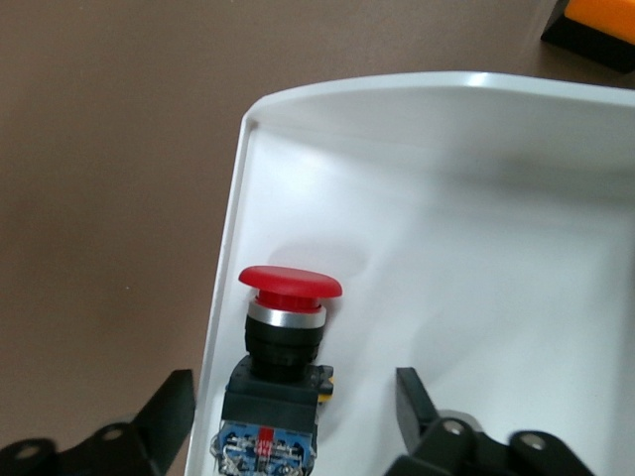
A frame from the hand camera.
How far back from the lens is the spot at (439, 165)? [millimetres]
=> 160 mm
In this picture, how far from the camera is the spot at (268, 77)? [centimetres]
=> 32.1 cm
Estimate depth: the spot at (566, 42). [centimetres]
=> 30.0 cm
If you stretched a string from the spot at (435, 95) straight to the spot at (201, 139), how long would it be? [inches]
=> 9.9 in
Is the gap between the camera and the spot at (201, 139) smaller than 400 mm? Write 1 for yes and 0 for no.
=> 1
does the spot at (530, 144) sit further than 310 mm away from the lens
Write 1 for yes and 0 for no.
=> 0
